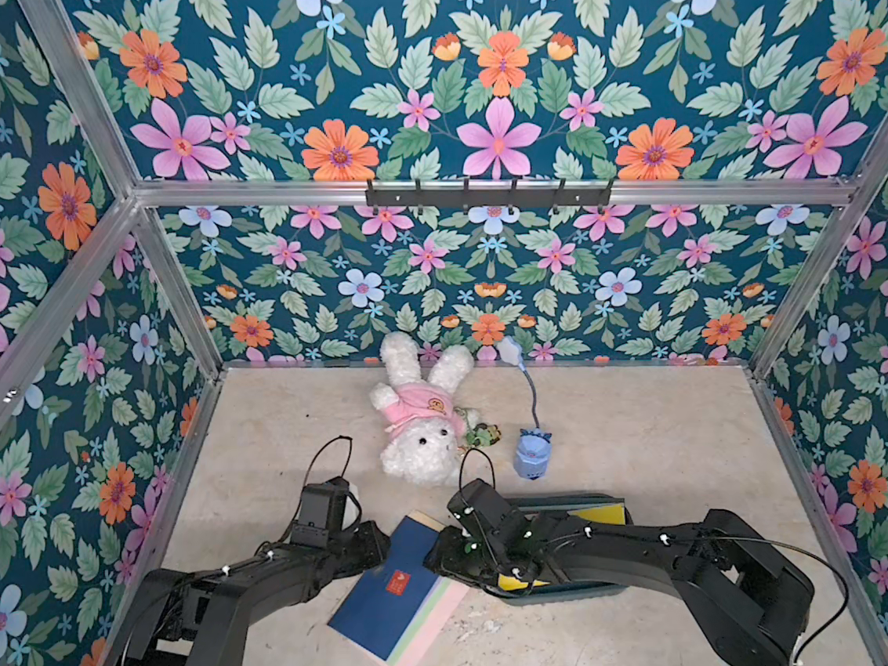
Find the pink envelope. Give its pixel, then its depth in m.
(454, 592), 0.910 m
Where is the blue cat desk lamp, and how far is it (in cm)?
(533, 450), 98.6 cm
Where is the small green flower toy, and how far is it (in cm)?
(487, 436), 108.5 cm
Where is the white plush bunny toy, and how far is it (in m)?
(424, 426), 0.990 m
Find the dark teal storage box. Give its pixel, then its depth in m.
(561, 508), 0.923 m
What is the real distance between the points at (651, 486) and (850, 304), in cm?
46.4
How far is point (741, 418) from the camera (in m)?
1.14
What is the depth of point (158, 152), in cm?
90.9
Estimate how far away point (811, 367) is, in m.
1.10
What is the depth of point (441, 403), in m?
1.06
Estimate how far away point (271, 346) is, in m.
1.23
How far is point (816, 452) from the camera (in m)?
1.09
